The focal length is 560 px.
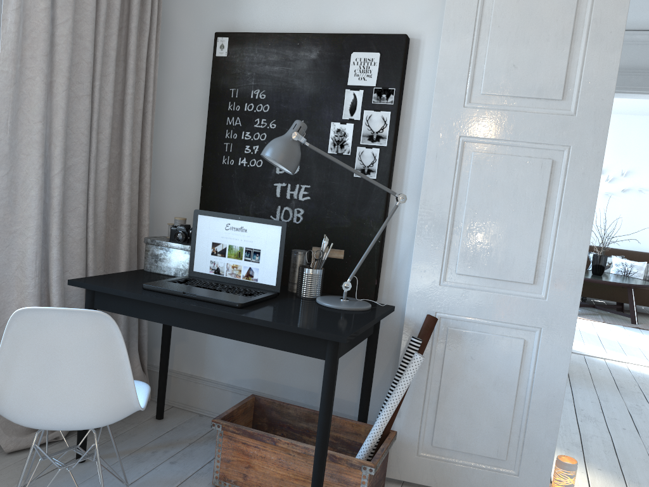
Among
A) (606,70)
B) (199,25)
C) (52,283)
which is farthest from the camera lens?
(199,25)

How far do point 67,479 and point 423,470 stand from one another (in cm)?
143

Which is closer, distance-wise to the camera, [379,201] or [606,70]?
[606,70]

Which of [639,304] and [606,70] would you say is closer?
[606,70]

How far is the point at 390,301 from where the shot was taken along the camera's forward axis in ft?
8.35

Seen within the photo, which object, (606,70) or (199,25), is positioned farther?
(199,25)

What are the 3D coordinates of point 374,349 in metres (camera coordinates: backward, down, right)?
(-2.37, 0.40, 0.21)

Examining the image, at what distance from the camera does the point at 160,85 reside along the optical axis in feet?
9.53

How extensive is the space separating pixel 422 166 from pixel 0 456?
2.13 metres

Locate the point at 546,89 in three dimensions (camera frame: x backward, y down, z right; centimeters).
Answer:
(-216, -63, 85)

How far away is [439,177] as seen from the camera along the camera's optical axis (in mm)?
2266

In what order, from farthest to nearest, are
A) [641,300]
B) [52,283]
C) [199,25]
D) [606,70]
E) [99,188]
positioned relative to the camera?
1. [641,300]
2. [199,25]
3. [99,188]
4. [52,283]
5. [606,70]

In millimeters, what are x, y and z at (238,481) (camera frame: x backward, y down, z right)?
(-2189, 887, -334)

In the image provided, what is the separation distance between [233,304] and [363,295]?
71 cm

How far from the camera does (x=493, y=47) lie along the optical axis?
2.18 m

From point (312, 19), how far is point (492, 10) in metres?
0.83

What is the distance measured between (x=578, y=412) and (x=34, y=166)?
3.36 metres

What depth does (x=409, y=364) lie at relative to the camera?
83.6 inches

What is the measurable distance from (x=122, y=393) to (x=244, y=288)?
2.45 feet

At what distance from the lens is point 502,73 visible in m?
2.18

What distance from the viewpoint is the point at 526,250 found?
2223 millimetres

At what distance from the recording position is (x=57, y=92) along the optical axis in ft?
7.33

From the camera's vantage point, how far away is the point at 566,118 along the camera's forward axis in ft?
7.06
